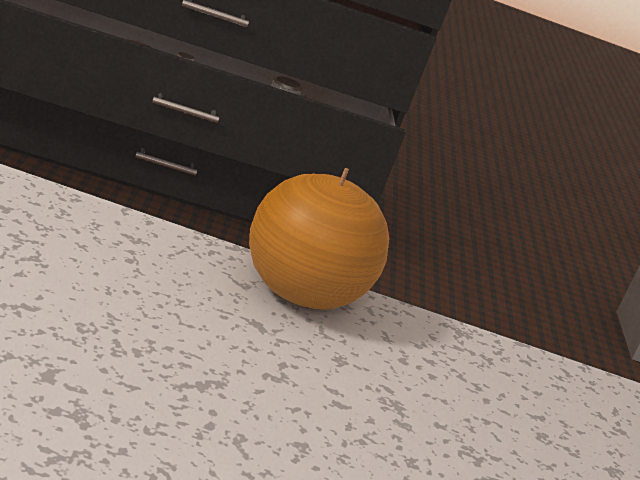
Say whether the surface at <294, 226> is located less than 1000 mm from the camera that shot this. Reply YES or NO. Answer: YES
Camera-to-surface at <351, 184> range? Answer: 721 mm
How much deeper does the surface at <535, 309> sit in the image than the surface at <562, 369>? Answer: 1715 mm
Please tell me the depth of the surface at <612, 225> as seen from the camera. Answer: 3089 mm
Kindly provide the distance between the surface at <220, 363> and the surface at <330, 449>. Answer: 76 mm
